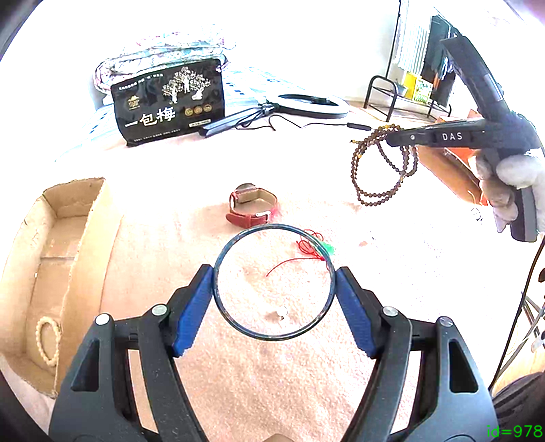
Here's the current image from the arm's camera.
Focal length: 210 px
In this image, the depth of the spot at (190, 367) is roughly 13 cm.
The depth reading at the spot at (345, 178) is 32 cm.
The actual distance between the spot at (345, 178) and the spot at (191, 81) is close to 35 cm.
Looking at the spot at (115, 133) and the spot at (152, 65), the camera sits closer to the spot at (115, 133).
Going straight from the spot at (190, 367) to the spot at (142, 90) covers 45 cm.
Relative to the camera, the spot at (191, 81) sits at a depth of 33 cm.
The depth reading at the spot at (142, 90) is 30 cm.
